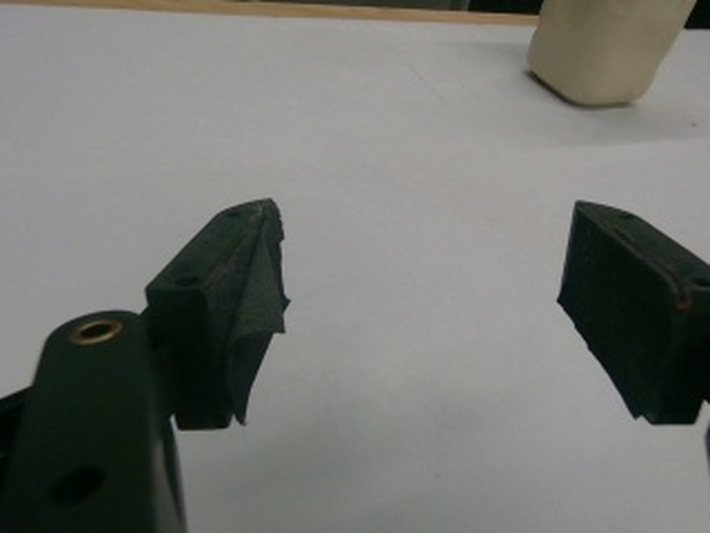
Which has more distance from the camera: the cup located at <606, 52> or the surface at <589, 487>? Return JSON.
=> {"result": "cup located at <606, 52>"}
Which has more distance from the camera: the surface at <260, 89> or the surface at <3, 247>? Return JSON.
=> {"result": "surface at <260, 89>"}
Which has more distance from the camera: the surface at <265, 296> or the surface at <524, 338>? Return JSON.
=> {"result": "surface at <524, 338>"}
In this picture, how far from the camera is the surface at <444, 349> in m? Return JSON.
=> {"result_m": 0.174}
